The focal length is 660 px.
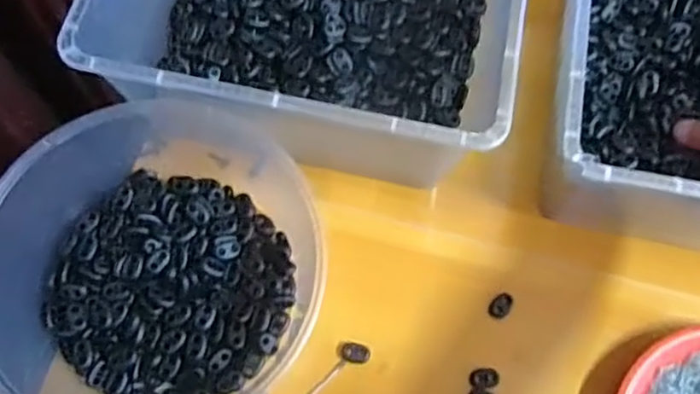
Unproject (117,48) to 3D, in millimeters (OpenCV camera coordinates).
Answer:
(-172, -110, 489)

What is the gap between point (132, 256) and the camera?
19.78 inches

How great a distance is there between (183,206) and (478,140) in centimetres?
23.8

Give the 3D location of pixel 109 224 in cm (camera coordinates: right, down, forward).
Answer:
(-18.7, 2.2, 51.4)

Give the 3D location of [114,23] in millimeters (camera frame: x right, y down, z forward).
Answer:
(-170, -126, 478)

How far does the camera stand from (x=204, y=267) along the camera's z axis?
1.651 feet

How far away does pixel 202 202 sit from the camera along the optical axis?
52.2cm

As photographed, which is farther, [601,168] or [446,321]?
[446,321]

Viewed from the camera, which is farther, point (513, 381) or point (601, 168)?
point (513, 381)

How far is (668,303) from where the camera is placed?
1.658ft

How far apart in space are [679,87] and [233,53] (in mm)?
369

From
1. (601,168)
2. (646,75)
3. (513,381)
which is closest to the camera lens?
(601,168)

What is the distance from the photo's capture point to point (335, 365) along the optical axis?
19.84 inches

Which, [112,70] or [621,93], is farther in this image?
[621,93]

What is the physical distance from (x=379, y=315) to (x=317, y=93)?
0.18 metres

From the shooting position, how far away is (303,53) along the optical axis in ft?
1.75

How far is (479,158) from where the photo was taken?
2.090 feet

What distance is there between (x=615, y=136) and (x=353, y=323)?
0.806 feet

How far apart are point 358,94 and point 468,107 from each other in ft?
0.30

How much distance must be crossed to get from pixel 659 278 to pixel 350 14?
0.32m

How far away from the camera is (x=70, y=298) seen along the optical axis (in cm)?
49.2

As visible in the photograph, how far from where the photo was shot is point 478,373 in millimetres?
504

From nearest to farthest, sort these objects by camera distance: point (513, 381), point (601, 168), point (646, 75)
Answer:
1. point (601, 168)
2. point (513, 381)
3. point (646, 75)
